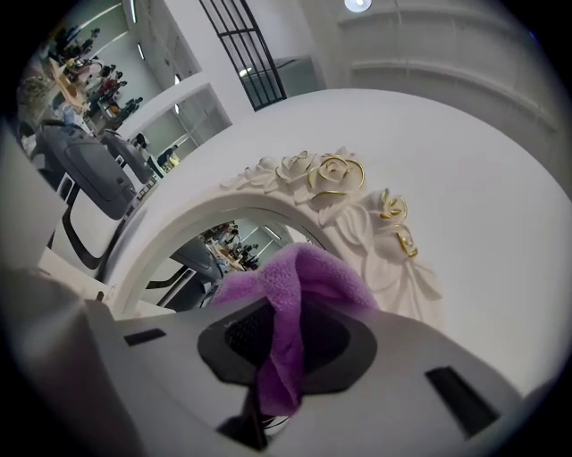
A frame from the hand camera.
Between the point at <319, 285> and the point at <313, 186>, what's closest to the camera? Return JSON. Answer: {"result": "point at <319, 285>"}
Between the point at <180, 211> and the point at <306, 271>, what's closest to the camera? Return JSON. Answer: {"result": "point at <306, 271>"}
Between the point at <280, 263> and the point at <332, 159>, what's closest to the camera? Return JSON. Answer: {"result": "point at <280, 263>"}
